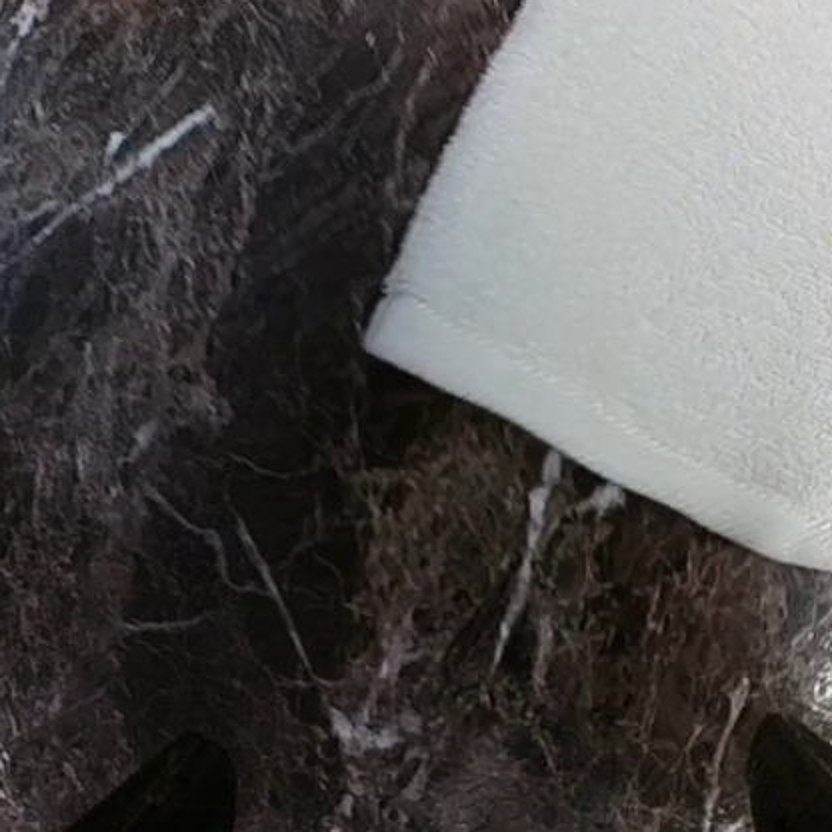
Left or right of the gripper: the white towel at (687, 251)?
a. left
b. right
b.
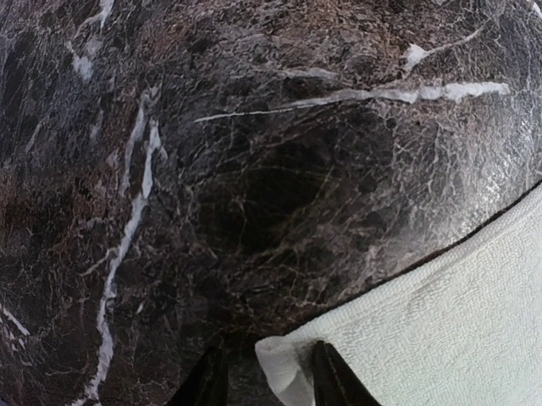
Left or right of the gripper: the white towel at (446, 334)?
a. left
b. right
b.
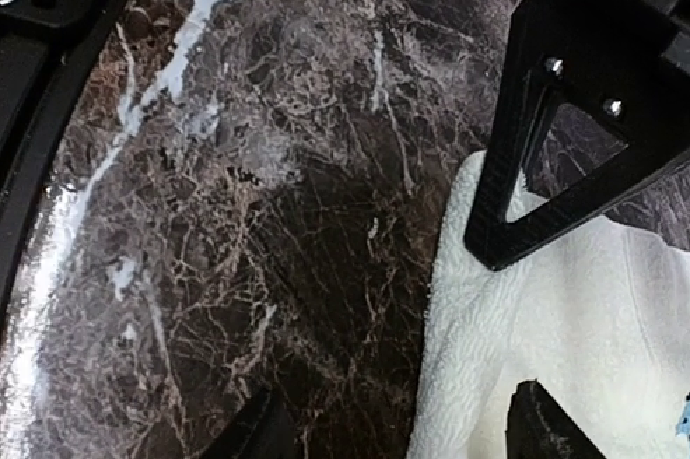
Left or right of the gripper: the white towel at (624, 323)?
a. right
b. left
a.
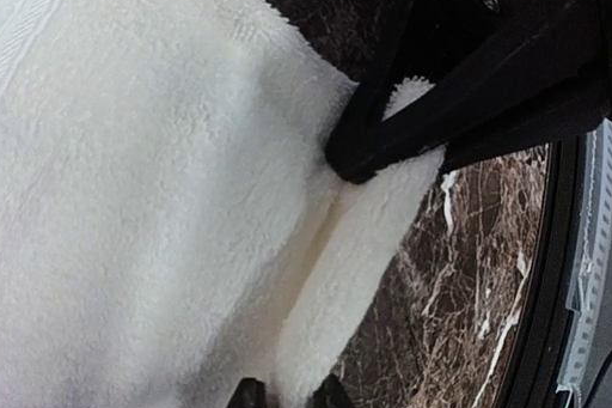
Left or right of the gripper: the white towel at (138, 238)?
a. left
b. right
a.
